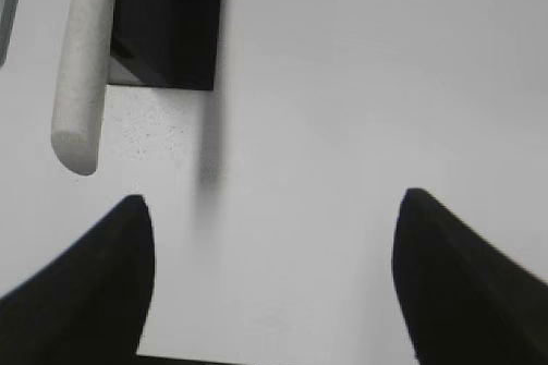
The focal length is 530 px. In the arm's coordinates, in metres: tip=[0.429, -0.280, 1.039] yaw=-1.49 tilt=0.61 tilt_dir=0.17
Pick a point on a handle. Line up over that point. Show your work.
Handle: at (83, 73)
Where the gripper would land: (293, 224)
Gap right in the image ≈ -0.093 m
Gap up in the image ≈ 0.070 m
Image right, in the arm's axes = (cos(yaw), sin(yaw)) = (cos(-1.49), sin(-1.49)) = (0.081, -0.997)
Image up, in the arm's axes = (-sin(yaw), cos(yaw)) = (0.997, 0.081)
Move = gap right × image right + gap up × image up = -0.093 × (0.081, -0.997) + 0.070 × (0.997, 0.081) = (0.062, 0.098) m
New position = tip + move = (0.429, -0.280) + (0.062, 0.098) = (0.491, -0.182) m
Length of the move = √(0.062² + 0.098²) = 0.116 m
Lined up to begin with (within 0.02 m)? 0.116 ≥ 0.02, so no
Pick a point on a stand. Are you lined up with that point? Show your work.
Stand: at (175, 1)
Where the gripper would land: (293, 224)
Gap right in the image ≈ -0.081 m
Gap up in the image ≈ 0.156 m
Image right, in the arm's axes = (cos(yaw), sin(yaw)) = (cos(-1.49), sin(-1.49)) = (0.081, -0.997)
Image up, in the arm's axes = (-sin(yaw), cos(yaw)) = (0.997, 0.081)
Move = gap right × image right + gap up × image up = -0.081 × (0.081, -0.997) + 0.156 × (0.997, 0.081) = (0.149, 0.093) m
New position = tip + move = (0.429, -0.280) + (0.149, 0.093) = (0.578, -0.187) m
Length of the move = √(0.149² + 0.093²) = 0.176 m
Lined up (within 0.02 m)? 0.176 ≥ 0.02, so no
